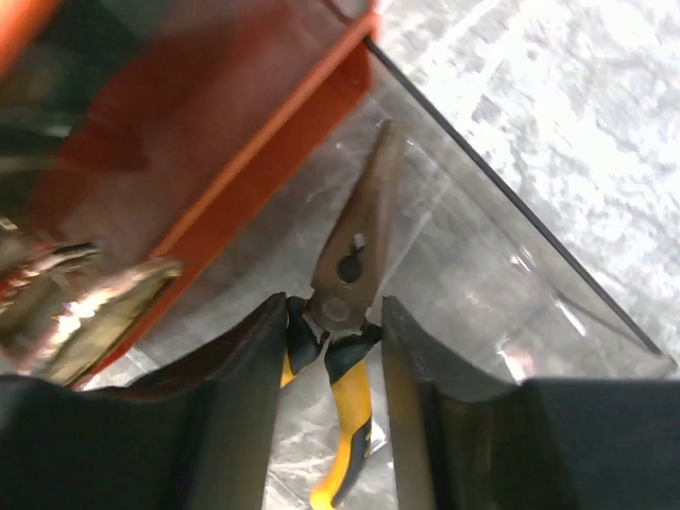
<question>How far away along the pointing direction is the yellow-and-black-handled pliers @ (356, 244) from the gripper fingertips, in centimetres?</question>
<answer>0.6 centimetres or so.</answer>
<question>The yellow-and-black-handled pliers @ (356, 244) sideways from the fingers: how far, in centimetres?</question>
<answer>Estimate: 0.8 centimetres right.</answer>
